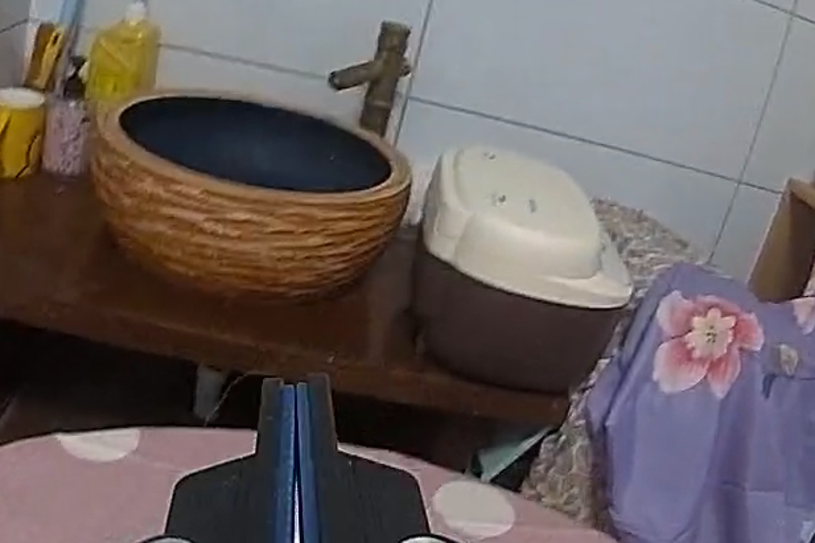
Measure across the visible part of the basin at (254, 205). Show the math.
Physical size ≈ 35.1 cm
Edges: (87, 174), (399, 223)
Size in the image = sqrt((399 - 87)^2 + (223 - 174)^2) = 316 px
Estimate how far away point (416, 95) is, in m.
1.20
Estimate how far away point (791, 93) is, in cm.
116.8
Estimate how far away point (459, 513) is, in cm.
62.3
